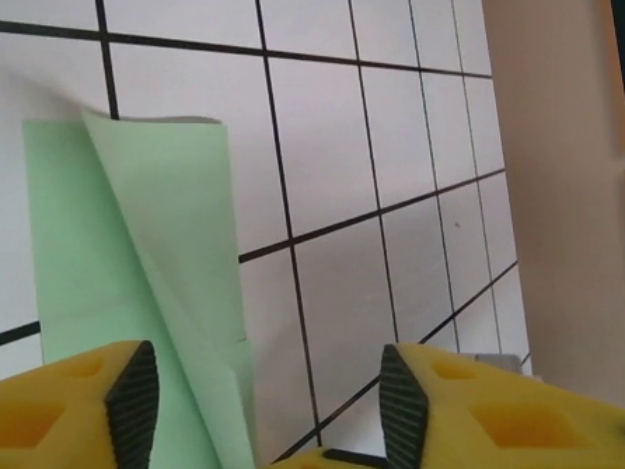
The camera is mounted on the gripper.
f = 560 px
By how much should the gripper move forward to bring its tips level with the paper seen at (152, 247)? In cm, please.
11.5 cm
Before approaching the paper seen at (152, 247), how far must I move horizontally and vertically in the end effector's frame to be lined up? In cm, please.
4.5 cm to the left / 5.5 cm down
